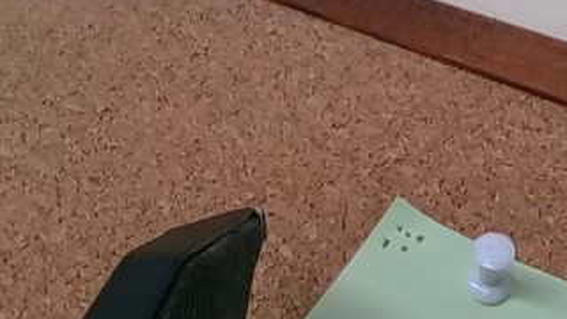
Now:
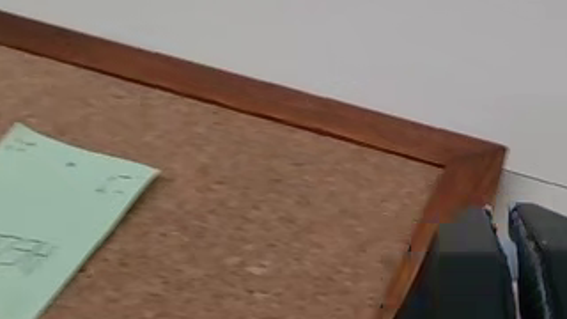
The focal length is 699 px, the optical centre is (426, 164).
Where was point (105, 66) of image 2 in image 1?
[499, 68]
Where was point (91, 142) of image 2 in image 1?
[509, 225]
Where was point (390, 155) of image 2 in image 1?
out of view
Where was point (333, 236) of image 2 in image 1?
out of view
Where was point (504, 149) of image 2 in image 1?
out of view
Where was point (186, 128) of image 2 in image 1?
out of view
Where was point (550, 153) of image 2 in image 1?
out of view
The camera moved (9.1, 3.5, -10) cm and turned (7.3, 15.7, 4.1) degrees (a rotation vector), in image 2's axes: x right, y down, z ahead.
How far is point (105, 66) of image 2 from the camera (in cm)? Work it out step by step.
In image 1: (499, 68)
Lens distortion: small
Without the rotation = (499, 68) rotated by (-7.3, -15.7, -4.1) degrees = (302, 160)
Shift in x = 302 − 105 = 197 px
Pixels from centre = 302 − 426 = -124 px
Depth = (focal length × move right − pixels from centre × move ahead) ÷ shift = (699 × 9.1 − (-124) × (-10)) ÷ 197 = (6360.9 − 1240) ÷ 197 = 5120.9 ÷ 197 = 26.0 cm
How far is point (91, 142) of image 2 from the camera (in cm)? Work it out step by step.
In image 1: (509, 225)
Lens distortion: small
Without the rotation = (509, 225) rotated by (-7.3, -15.7, -4.1) degrees = (323, 318)
Shift in x = 323 − 91 = 232 px
Pixels from centre = 323 − 426 = -103 px
Depth = (focal length × move right − pixels from centre × move ahead) ÷ shift = (699 × 9.1 − (-103) × (-10)) ÷ 232 = (6360.9 − 1030) ÷ 232 = 5330.9 ÷ 232 = 23.0 cm
